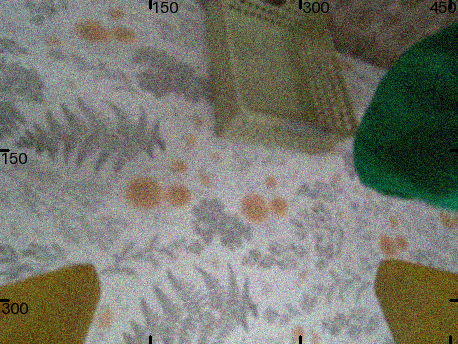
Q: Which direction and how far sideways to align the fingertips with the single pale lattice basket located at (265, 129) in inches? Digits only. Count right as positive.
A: 1.7
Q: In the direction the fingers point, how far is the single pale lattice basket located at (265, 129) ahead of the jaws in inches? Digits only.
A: 11.5
